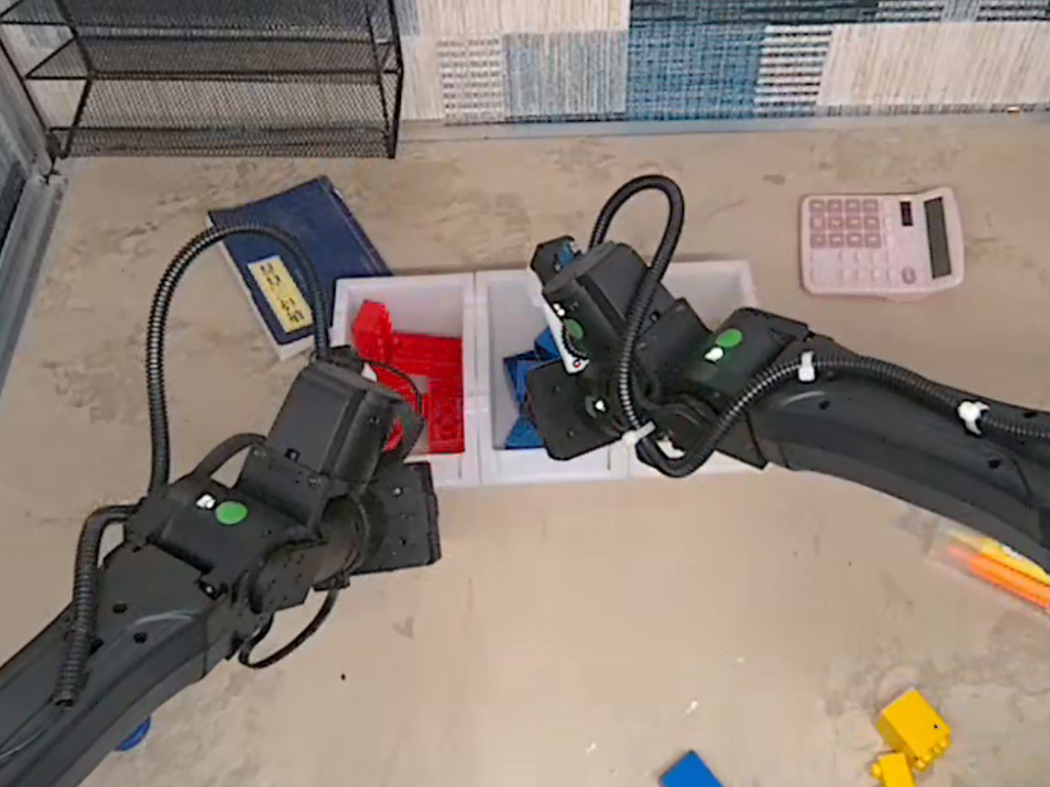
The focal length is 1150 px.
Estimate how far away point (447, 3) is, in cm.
115.3
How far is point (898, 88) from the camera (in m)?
1.25
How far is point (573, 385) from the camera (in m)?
0.80
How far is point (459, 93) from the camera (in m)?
1.23
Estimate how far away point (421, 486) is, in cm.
76.5
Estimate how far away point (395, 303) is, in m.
1.01
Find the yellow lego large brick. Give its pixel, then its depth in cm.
(921, 734), 81.5 cm
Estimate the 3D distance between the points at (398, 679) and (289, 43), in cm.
63.3
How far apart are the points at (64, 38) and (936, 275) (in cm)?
86.7
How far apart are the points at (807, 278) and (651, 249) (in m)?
0.15
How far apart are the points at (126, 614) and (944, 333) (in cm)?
77.6
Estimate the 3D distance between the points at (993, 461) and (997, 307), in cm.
60.1
